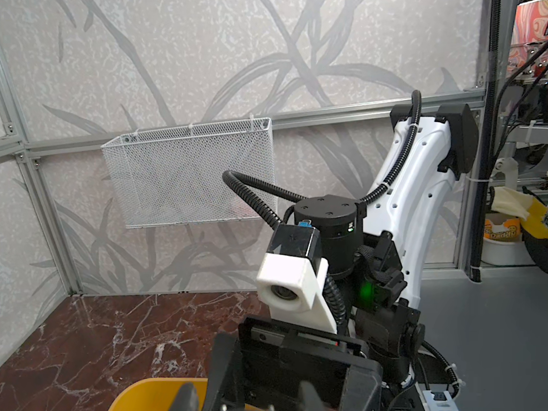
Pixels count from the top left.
**Question:** If I'm looking through this camera, how far away is the surface at (498,192)? Use mm.
**Answer:** 782 millimeters

**Question:** Depth to the surface at (281,143), please. Use mm.
**Answer:** 740 millimeters

**Question:** distance from camera to the surface at (74,291)? Use mm.
**Answer:** 873 millimeters

**Question:** What's the camera's distance to the surface at (499,143)? Use mm.
**Answer:** 698 millimeters

